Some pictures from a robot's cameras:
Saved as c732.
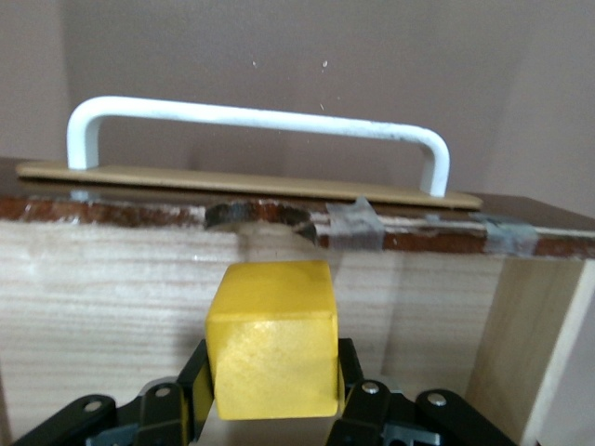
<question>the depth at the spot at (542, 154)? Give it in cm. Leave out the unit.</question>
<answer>32.3</answer>
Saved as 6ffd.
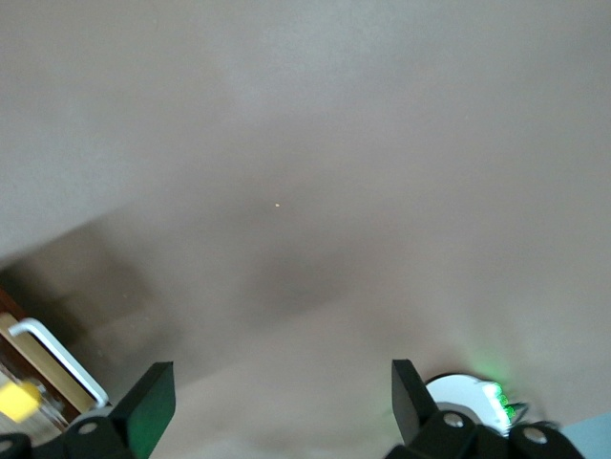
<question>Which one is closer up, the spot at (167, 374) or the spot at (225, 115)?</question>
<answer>spot at (167, 374)</answer>
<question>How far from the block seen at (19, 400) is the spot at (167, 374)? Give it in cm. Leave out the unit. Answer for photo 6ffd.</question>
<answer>51.1</answer>
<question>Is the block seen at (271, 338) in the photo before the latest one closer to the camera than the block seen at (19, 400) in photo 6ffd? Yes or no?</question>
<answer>Yes</answer>
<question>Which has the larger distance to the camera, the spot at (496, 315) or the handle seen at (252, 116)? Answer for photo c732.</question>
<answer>spot at (496, 315)</answer>
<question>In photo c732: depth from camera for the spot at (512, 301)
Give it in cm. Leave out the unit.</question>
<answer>20.6</answer>
